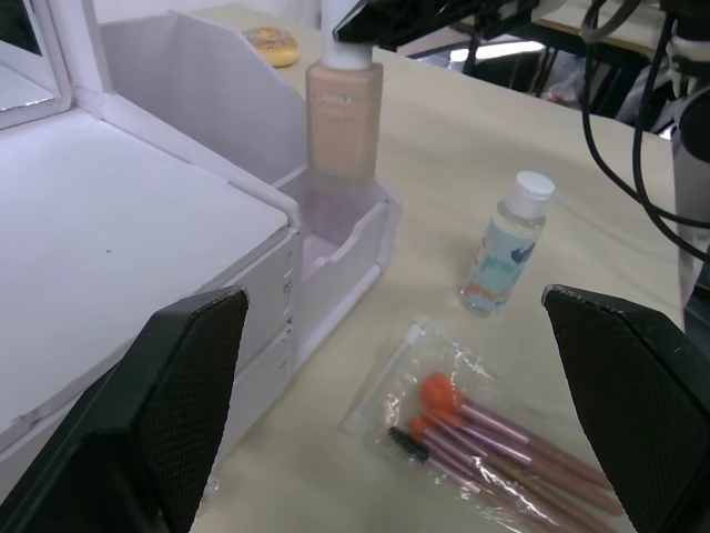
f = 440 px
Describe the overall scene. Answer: Two dark gripper fingers reach over a pale table with a white organizer on the left. Another dark gripper holds a bottle of beige liquid over a compartment of the organizer. A small clear bottle with a white cap and a plastic packet of makeup brushes are also on the table.
How far into the scene is the point at pixel (344, 112), counting from the camera? Answer: 21.9 cm
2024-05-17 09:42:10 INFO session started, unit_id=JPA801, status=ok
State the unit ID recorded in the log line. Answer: The unit ID is JPA801.
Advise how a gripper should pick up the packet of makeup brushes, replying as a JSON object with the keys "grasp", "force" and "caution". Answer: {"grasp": "close across the bundle of handles through the plastic", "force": "gentle", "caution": "avoid crushing the bristles, and expect the clear plastic to slip"}
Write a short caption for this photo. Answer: Robot gripper above a makeup table
